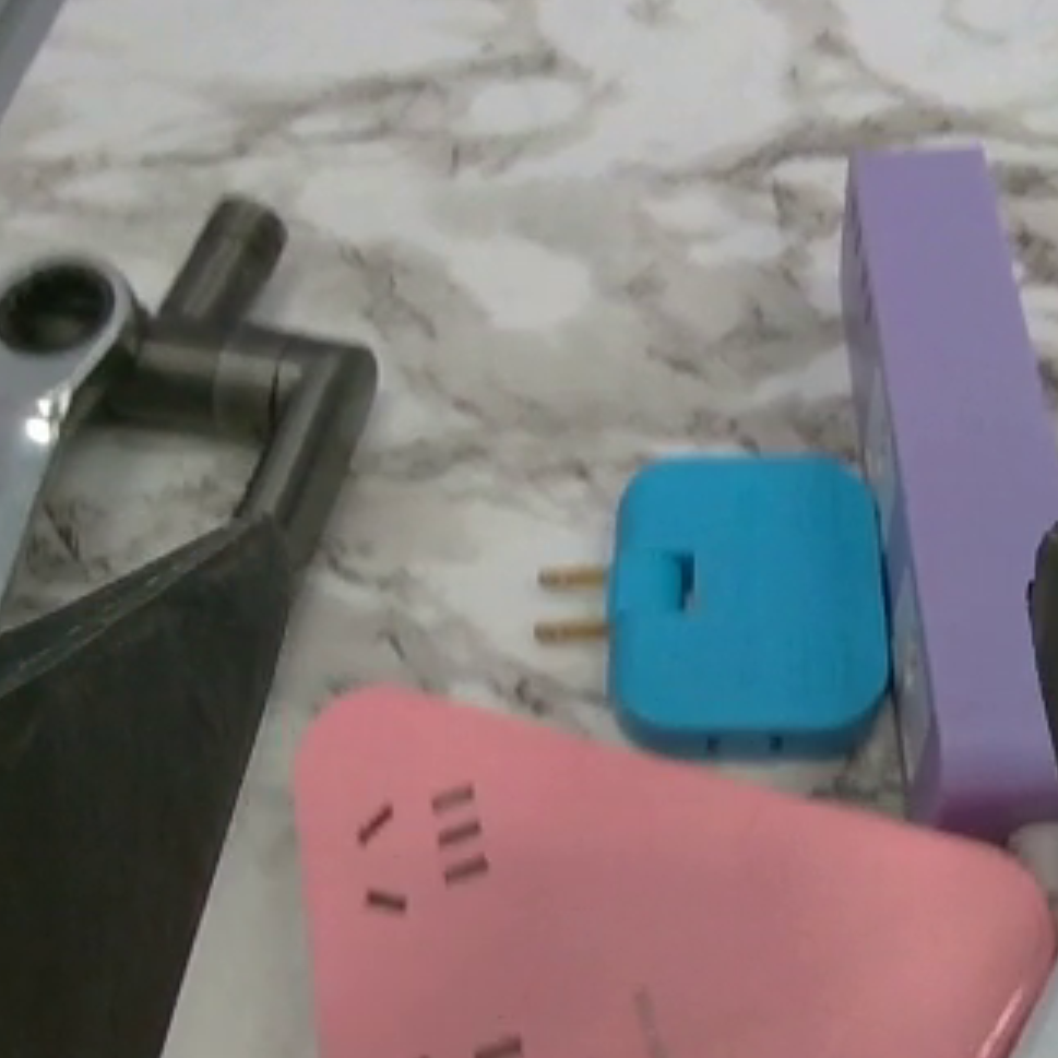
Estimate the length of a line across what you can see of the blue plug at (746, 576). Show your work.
Real size ≈ 6.7 cm
Edges: (746, 453), (746, 761)
Size in pixels = 761 - 453 = 308 px
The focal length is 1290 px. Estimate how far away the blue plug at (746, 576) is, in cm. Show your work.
Depth = focal length · real size / size in pixels = 1290 · 6.7 / 308 = 28.1 cm
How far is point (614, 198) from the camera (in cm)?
36.0
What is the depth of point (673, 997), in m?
0.195
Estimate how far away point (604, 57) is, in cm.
39.9
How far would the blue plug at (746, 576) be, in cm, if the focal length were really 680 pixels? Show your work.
Depth = focal length · real size / size in pixels = 680 · 6.7 / 308 = 14.8 cm
